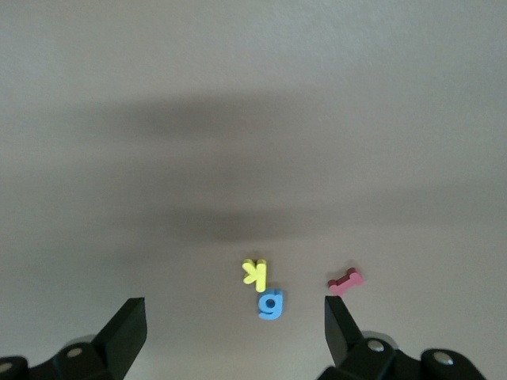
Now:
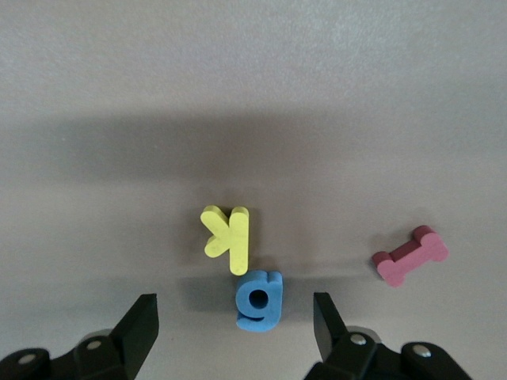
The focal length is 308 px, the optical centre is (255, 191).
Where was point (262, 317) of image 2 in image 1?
[272, 312]
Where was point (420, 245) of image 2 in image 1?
[349, 278]
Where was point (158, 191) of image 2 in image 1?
[220, 252]
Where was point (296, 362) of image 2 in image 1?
[289, 336]
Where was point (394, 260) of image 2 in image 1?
[337, 285]
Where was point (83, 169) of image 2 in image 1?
[183, 242]
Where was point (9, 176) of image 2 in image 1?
[146, 245]
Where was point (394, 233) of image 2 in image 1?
[337, 271]
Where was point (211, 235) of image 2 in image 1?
[246, 272]
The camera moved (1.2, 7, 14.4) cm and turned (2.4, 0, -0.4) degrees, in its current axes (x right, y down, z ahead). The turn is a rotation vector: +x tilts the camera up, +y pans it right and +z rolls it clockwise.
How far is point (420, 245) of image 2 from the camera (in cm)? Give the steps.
In image 1: (349, 278)
Lens distortion: small
With the camera's turn undone = (349, 278) rotated by (-2.4, 0, 0.4) degrees = (350, 293)
Parallax in x = 350 − 420 = -70 px
Pixels from centre = 350 − 255 = 95 px
Depth = (focal length × move right − pixels from centre × move ahead) ÷ parallax = (308 × 1.2 − 95 × 14.4) ÷ (-70) = (369.6 − 1368) ÷ (-70) = -998.4 ÷ (-70) = 14.3 cm
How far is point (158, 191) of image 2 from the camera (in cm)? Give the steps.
In image 1: (220, 252)
Lens distortion: small
With the camera's turn undone = (220, 252) rotated by (-2.4, 0, 0.4) degrees = (219, 265)
Parallax in y = 265 − 191 = 74 px
Pixels from centre = 265 − 191 = 74 px
Depth = (focal length × move down − pixels from centre × move ahead) ÷ parallax = (308 × 7 − 74 × 14.4) ÷ 74 = (2156 − 1065.6) ÷ 74 = 1090.4 ÷ 74 = 14.7 cm
